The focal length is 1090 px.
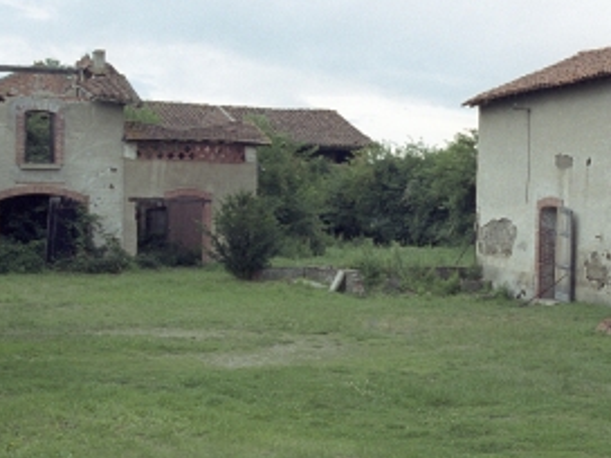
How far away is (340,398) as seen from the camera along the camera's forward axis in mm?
10431

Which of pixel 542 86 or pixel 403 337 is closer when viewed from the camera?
pixel 403 337

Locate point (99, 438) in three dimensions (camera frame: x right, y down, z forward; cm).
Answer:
(-155, 162, 865)

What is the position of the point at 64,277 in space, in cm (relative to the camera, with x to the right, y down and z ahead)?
(-601, 125, 2877)

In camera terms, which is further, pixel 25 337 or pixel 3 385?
pixel 25 337

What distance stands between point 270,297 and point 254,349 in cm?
765

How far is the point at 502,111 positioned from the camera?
24745mm

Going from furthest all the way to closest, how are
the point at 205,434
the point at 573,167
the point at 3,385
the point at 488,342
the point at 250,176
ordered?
1. the point at 250,176
2. the point at 573,167
3. the point at 488,342
4. the point at 3,385
5. the point at 205,434

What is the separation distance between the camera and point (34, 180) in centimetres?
3164

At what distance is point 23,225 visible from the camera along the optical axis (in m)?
31.9

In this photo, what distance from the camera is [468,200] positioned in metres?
31.1

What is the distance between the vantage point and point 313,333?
16186 mm

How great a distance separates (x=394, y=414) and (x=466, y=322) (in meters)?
8.48

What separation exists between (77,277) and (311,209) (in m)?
9.55

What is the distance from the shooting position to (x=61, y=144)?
31654mm

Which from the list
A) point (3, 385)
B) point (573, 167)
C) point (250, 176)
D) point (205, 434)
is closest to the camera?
point (205, 434)

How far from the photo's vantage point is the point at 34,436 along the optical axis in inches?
345

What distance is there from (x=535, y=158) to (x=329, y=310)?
667cm

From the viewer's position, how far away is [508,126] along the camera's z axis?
2442 cm

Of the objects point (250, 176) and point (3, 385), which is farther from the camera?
point (250, 176)

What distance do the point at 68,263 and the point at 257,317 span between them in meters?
13.6

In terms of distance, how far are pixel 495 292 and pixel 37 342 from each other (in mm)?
11471

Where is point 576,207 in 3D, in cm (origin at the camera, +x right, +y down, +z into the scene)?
(548, -44, 2149)
